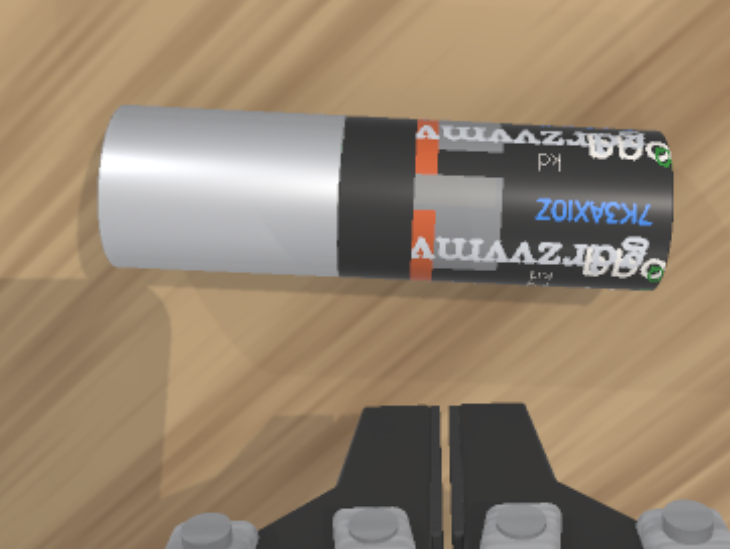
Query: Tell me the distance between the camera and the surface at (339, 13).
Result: Approximately 13.9cm
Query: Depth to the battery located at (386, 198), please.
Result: Approximately 12.9cm
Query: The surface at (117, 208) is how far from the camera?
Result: Approximately 13.1cm
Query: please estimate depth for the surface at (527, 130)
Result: Approximately 13.4cm
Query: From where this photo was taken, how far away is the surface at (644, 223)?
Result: Approximately 12.8cm
